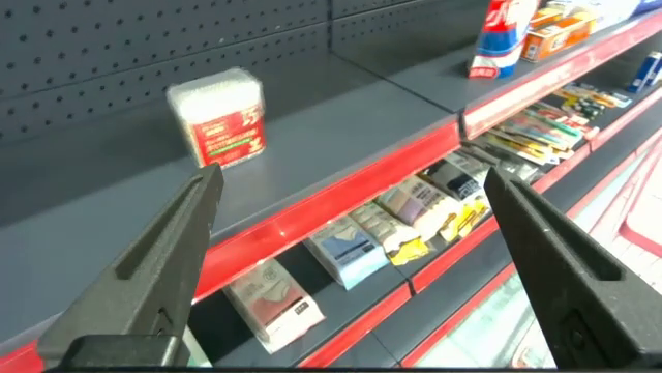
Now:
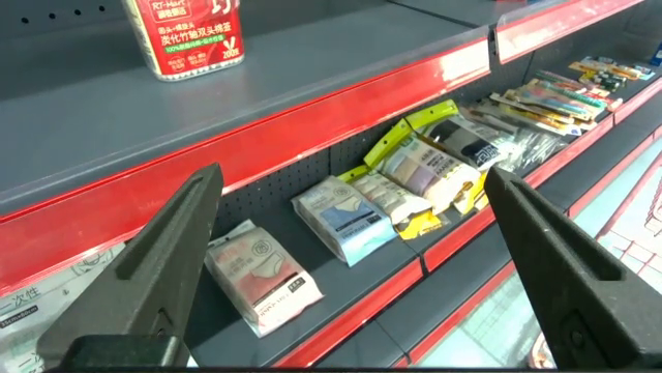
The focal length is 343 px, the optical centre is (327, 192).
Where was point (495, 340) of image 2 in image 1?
[481, 348]
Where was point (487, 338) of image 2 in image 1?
[474, 346]
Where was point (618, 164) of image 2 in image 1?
[600, 181]
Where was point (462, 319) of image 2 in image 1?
[451, 329]
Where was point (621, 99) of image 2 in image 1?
[597, 128]
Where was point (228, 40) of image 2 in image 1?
[253, 140]
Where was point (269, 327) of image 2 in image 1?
[279, 345]
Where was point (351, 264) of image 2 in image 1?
[348, 288]
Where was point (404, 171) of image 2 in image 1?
[397, 202]
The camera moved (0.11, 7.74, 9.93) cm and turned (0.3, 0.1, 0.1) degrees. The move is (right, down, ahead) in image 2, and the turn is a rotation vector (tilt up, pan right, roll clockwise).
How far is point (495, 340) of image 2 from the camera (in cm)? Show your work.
In image 1: (481, 348)
Lens distortion: small
Without the rotation = (481, 348) rotated by (-0.3, -0.1, -0.1) degrees = (481, 350)
Shift in x = 481 − 495 = -14 px
Pixels from centre = 481 − 327 = 154 px
Depth = (focal length × move right − pixels from centre × move ahead) / shift = (343 × 0.11 − 154 × 9.93) / (-14) = (37.73 − 1529.22) / (-14) = -1491.49 / (-14) = 106.5 cm
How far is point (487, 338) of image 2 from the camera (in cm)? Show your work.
In image 1: (474, 346)
Lens distortion: small
Without the rotation = (474, 346) rotated by (-0.3, -0.1, -0.1) degrees = (474, 348)
Shift in x = 474 − 487 = -13 px
Pixels from centre = 474 − 327 = 147 px
Depth = (focal length × move right − pixels from centre × move ahead) / shift = (343 × 0.11 − 147 × 9.93) / (-13) = (37.73 − 1459.71) / (-13) = -1421.98 / (-13) = 109.4 cm
